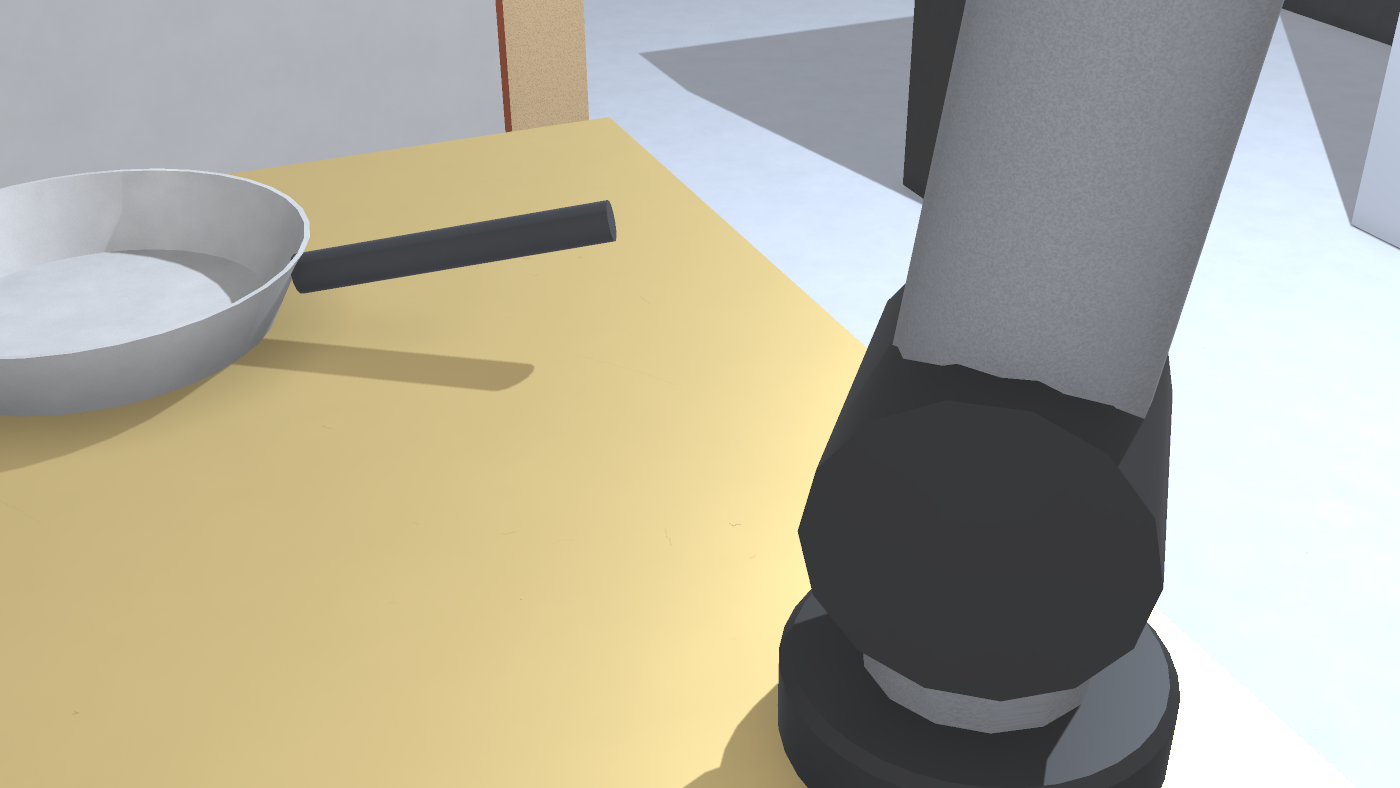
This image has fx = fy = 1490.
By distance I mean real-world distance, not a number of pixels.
distance between the spot at pixel (770, 709) and the spot at pixel (419, 520) ... 19.3 cm
true distance the spot at pixel (354, 392) to the spot at pixel (526, 523) ... 15.2 cm
the spot at pixel (1229, 588) camera distance ... 174.7 cm
